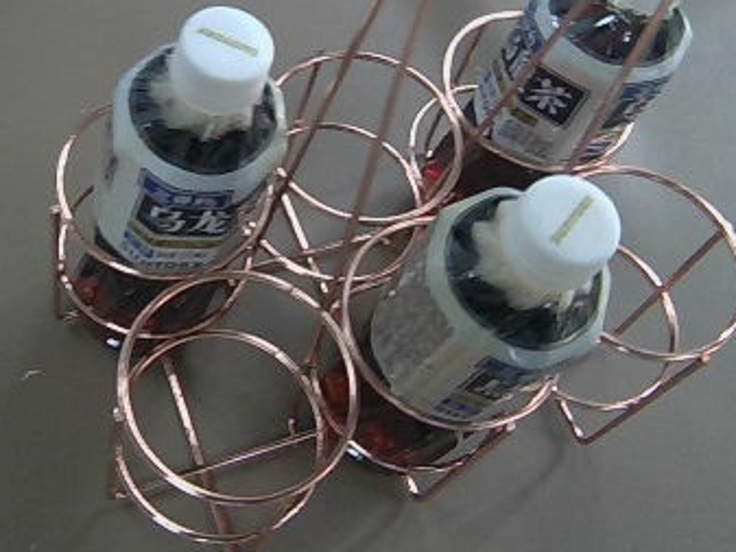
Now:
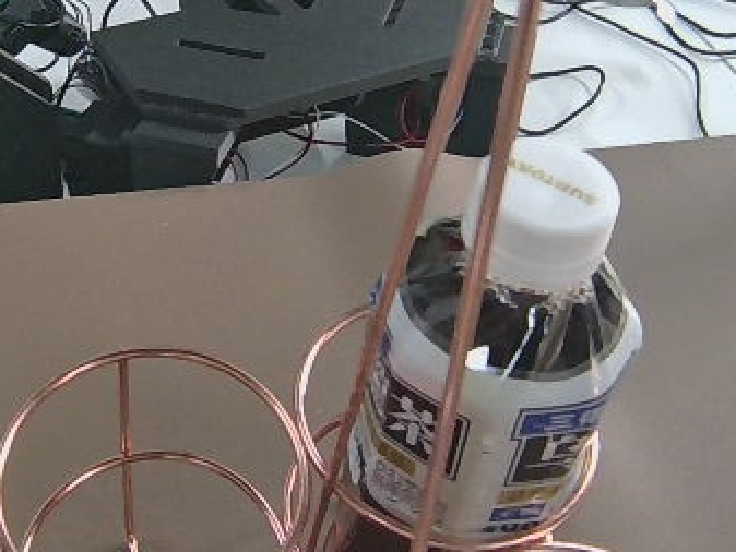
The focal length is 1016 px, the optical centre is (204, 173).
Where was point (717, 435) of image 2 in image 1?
[672, 103]
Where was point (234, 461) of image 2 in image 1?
[346, 131]
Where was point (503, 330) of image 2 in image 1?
[618, 36]
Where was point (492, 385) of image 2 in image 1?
[608, 70]
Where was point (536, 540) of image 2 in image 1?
[597, 166]
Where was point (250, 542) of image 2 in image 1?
[365, 184]
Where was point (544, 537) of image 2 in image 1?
[601, 165]
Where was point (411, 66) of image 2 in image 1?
out of view
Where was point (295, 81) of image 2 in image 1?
out of view
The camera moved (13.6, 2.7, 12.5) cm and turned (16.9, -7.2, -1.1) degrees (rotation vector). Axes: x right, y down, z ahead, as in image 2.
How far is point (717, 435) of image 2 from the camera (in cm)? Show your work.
In image 1: (672, 103)
Lens distortion: small
Corrected for the turn = (672, 103) rotated by (-16.9, 7.2, 1.1) degrees = (851, 424)
Shift in x = 851 - 717 = 134 px
Pixels from centre = 851 - 204 = 647 px
Depth = (focal length * move right - pixels from centre * move ahead) / shift = (1016 * 13.6 - 647 * 12.5) / 134 = (13817.6 - 8087.5) / 134 = 5730.1 / 134 = 42.8 cm
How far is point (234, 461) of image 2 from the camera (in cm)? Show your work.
In image 1: (346, 131)
Lens distortion: small
Corrected for the turn = (346, 131) rotated by (-16.9, 7.2, 1.1) degrees = (485, 444)
Shift in x = 485 - 234 = 251 px
Pixels from centre = 485 - 204 = 281 px
Depth = (focal length * move right - pixels from centre * move ahead) / shift = (1016 * 13.6 - 281 * 12.5) / 251 = (13817.6 - 3512.5) / 251 = 10305.1 / 251 = 41.1 cm
